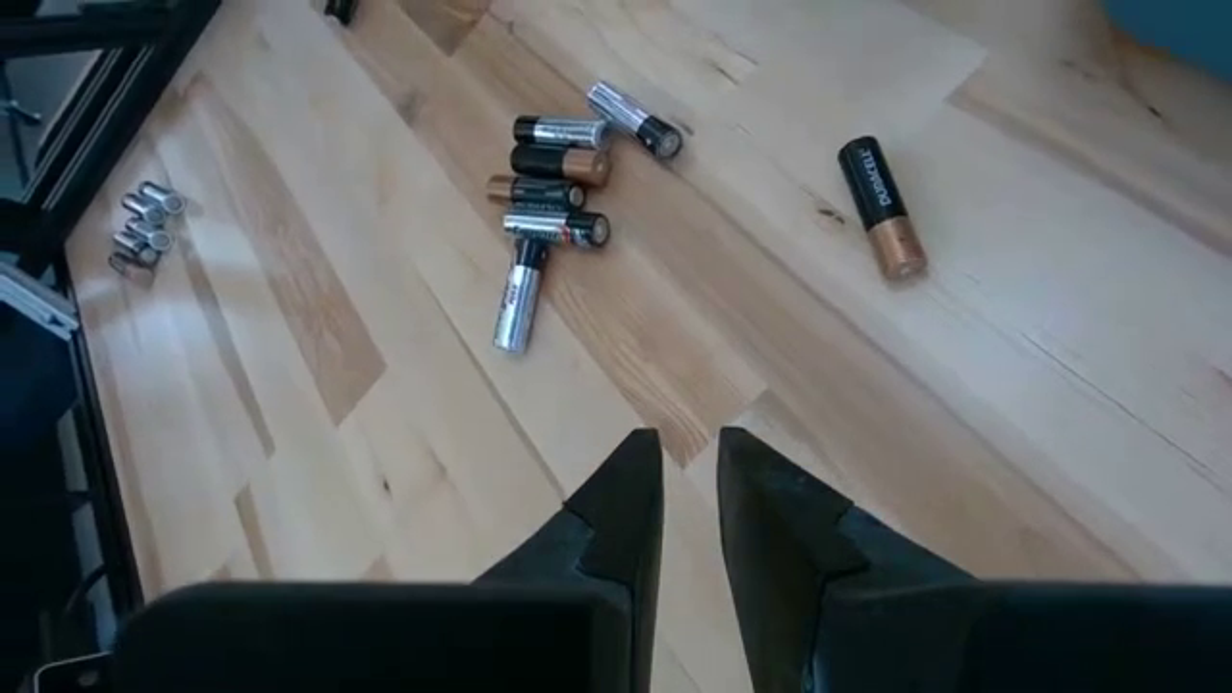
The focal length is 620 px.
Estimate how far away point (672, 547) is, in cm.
22.3
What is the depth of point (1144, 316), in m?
0.171
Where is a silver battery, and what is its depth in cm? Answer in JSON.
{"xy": [164, 195], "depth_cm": 46.2}
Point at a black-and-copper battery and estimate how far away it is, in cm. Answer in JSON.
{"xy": [861, 160], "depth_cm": 20.6}
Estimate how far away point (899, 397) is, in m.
0.197
